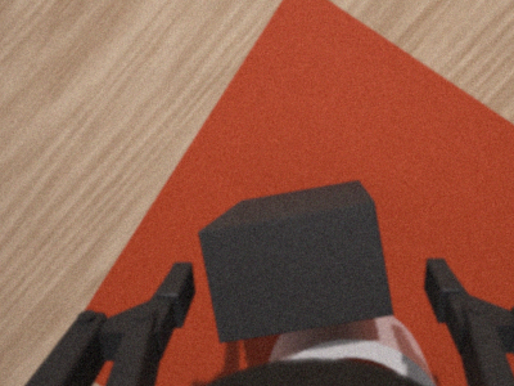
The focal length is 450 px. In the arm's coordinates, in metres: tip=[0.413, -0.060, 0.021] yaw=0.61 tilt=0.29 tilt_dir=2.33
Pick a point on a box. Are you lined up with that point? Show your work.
Box: pixel (296, 263)
Where the gripper would land: (311, 263)
Gap right in the image ~ -0.005 m
Gap up in the image ~ 0.000 m
Image right, in the arm's axes = (cos(yaw), sin(yaw)) = (cos(0.61), sin(0.61)) = (0.820, 0.573)
Image up, in the arm's axes = (-sin(yaw), cos(yaw)) = (-0.573, 0.820)
Move = gap right * image right + gap up * image up = -0.005 * (0.820, 0.573) + 0.000 * (-0.573, 0.820) = (-0.004, -0.003) m
Goal = tip + move = (0.413, -0.060) + (-0.004, -0.003) = (0.409, -0.063) m
Distance to move = sqrt((-0.004)**2 + (-0.003)**2) = 0.005 m
Lined up (within 0.02 m)? 0.005 < 0.02, so yes
